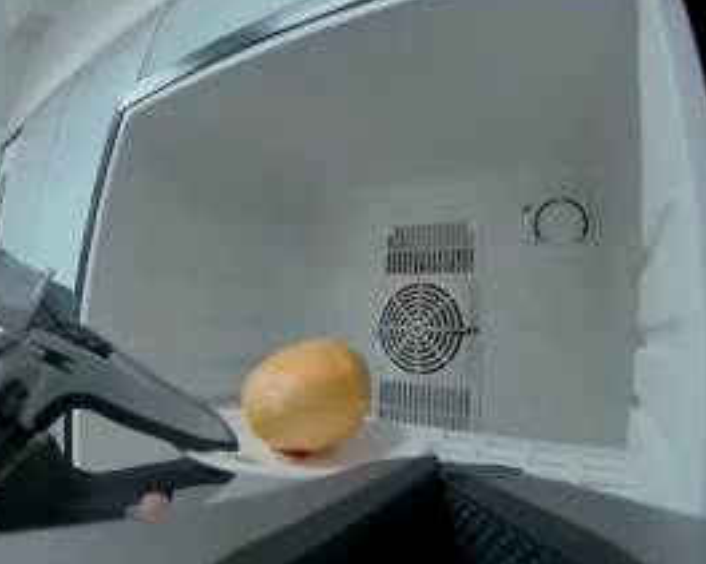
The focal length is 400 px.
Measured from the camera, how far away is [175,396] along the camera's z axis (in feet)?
0.557

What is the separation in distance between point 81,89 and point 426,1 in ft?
8.432

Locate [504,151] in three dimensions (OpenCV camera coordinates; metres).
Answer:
(0.111, -0.099, 0.277)

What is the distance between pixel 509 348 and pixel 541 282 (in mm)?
59

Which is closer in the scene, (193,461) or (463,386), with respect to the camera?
(193,461)

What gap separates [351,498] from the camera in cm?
8.5

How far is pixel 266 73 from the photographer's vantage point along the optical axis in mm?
222

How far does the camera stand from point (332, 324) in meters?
0.402

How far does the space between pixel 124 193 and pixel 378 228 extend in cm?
22.0

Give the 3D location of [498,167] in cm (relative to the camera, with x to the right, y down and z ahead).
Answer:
(11.7, -9.5, 30.5)

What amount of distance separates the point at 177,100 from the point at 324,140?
110mm

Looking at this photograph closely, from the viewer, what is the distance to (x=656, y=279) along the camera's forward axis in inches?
5.28

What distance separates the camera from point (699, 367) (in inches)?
3.39

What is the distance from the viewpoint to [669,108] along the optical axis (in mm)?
99

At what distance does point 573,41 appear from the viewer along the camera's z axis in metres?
0.148

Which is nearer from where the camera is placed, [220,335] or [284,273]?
[220,335]

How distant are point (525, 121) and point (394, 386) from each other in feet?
0.796

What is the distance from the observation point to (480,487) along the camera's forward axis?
3.47 inches

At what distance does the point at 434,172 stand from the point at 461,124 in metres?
0.088

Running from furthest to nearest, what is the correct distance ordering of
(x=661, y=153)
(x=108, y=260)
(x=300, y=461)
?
1. (x=108, y=260)
2. (x=300, y=461)
3. (x=661, y=153)

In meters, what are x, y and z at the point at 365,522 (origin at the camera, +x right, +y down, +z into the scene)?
(0.001, 0.050, 0.077)

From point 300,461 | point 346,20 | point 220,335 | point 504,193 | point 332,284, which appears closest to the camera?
point 346,20

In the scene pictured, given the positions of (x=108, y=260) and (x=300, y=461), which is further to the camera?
(x=108, y=260)
